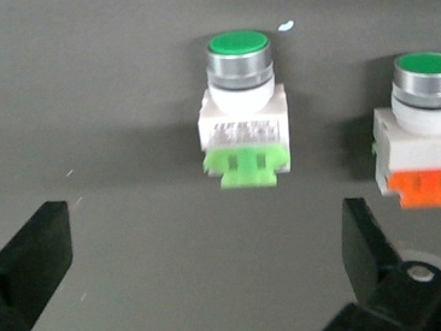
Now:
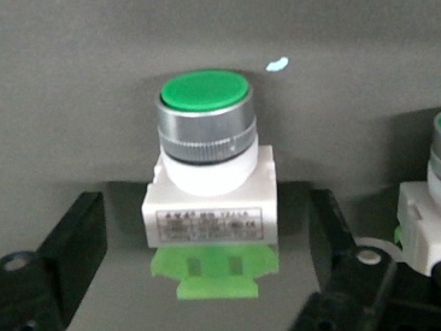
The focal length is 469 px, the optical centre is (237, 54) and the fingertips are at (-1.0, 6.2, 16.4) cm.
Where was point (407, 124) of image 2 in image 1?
[377, 66]
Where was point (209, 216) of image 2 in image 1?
[243, 126]
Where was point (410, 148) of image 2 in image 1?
[379, 83]
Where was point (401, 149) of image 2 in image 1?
[373, 84]
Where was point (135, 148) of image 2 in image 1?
[186, 89]
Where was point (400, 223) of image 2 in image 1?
[374, 137]
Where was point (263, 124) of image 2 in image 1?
[277, 68]
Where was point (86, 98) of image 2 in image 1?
[151, 54]
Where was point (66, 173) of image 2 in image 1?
[135, 110]
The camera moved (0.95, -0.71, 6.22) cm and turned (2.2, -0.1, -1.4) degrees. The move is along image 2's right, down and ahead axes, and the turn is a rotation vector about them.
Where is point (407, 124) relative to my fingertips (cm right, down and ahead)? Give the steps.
Same point in image 1: (377, 66)
Lens distortion: small
Corrected for the turn = (377, 66) rotated by (-2.2, 0.1, 1.4) degrees = (378, 87)
Parallax in y = 87 - 124 = -37 px
Pixels from centre = 87 - 54 = 33 px
Depth = (focal length * move down - pixels from centre * move ahead) / parallax = (469 * (-0.71) - 33 * 6.22) / (-37) = (-332.99 - 205.26) / (-37) = -538.25 / (-37) = 14.5 cm
Right of the camera = (x - centre x) * depth / focal length = (407 - 237) * 14.5 / 469 = 5.3 cm
Down from the camera = (y - centre y) * depth / focal length = (124 - 54) * 14.5 / 469 = 2.2 cm
Offset = (right, down, depth) - fingertips = (5.3, 2.2, 14.5) - (-1.0, 6.2, 16.4) = (6.3, -4.0, -1.9) cm
Is that point where the fingertips would close? no
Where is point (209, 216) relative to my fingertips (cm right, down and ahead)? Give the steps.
Same point in image 1: (243, 126)
Lens distortion: small
Corrected for the turn = (243, 126) rotated by (-2.2, 0.1, 1.4) degrees = (242, 145)
Parallax in y = 145 - 216 = -71 px
Pixels from centre = 145 - 54 = 91 px
Depth = (focal length * move down - pixels from centre * move ahead) / parallax = (469 * (-0.71) - 91 * 6.22) / (-71) = (-332.99 - 566.02) / (-71) = -899.01 / (-71) = 12.7 cm
Right of the camera = (x - centre x) * depth / focal length = (209 - 237) * 12.7 / 469 = -0.8 cm
Down from the camera = (y - centre y) * depth / focal length = (216 - 54) * 12.7 / 469 = 4.4 cm
Offset = (right, down, depth) - fingertips = (-0.8, 4.4, 12.7) - (-1.0, 6.2, 16.4) = (0.2, -1.8, -3.7) cm
Is that point where the fingertips would close? no
